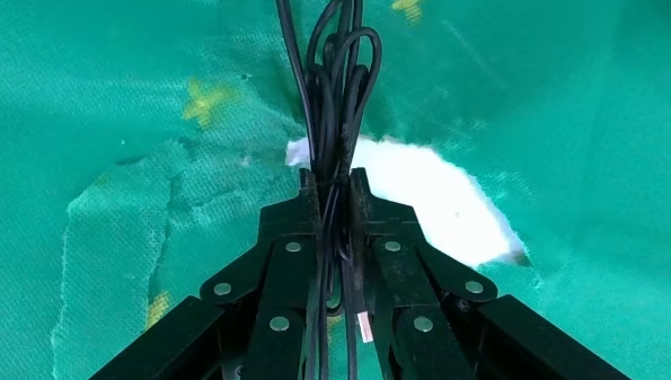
> Estimate the camera's range to the surface at (x=144, y=292). Tell me briefly.
Somewhere near 14.8 centimetres.
> hey which is further back, the surface at (x=608, y=344) or the surface at (x=155, y=28)
Answer in a sentence.
The surface at (x=608, y=344) is farther.
> So how far away from us is the surface at (x=93, y=65) in this picture? Tell me briefly.
Close to 13.9 centimetres.
> Is the surface at (x=455, y=275) or the surface at (x=227, y=17) the nearer one? Answer in a sentence.
The surface at (x=455, y=275) sits closer.
> I'd like to know the distance between the surface at (x=196, y=138) and the surface at (x=455, y=275). Tell me briefly.
About 8.7 centimetres.
> Give the depth of the surface at (x=196, y=138) relative to the camera. Tell me briefly.
Approximately 14.9 centimetres.
